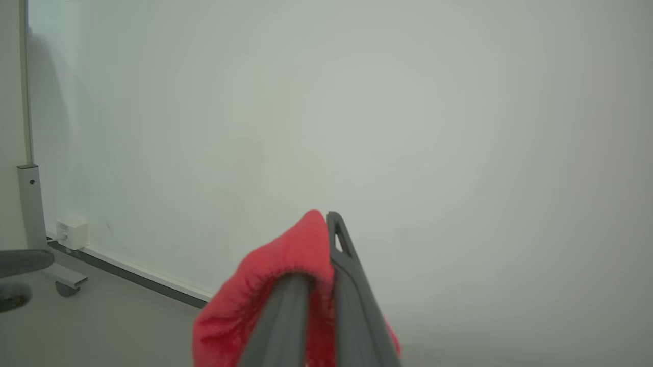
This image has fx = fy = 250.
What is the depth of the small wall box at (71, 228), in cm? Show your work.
Actual span ≈ 12.1 cm
Edge pixels: (71, 214), (72, 250)
Apparent span = √((72 − 71)² + (250 − 214)²) = 36 px
Depth = focal length × actual span / apparent span = 250 × 12.1 / 36 = 84.0 cm
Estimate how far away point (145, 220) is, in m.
0.772
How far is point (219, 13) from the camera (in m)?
0.574
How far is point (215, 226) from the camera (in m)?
0.723
